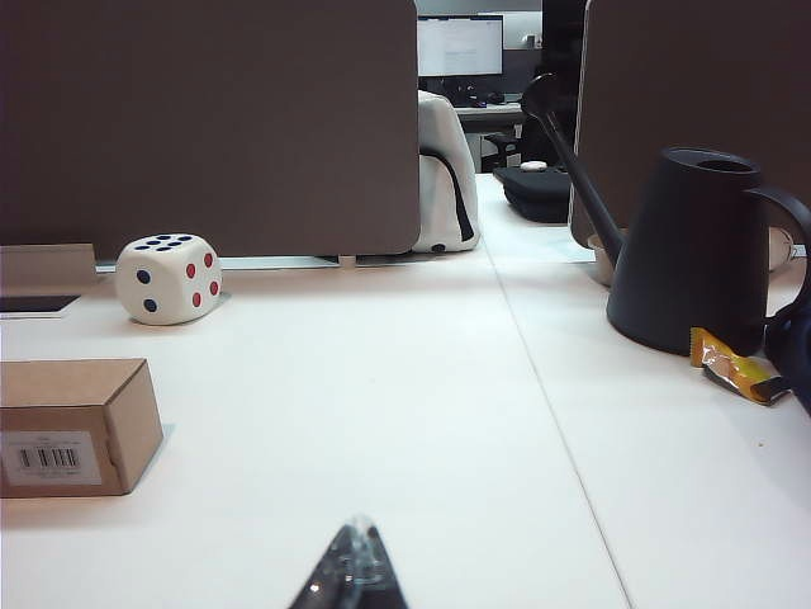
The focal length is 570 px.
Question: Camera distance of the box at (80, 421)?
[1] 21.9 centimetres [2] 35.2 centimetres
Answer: [2] 35.2 centimetres

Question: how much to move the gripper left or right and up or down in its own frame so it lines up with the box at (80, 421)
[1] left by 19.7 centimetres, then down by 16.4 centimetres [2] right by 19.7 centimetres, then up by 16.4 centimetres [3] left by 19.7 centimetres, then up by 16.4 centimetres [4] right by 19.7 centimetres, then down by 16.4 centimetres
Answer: [1] left by 19.7 centimetres, then down by 16.4 centimetres

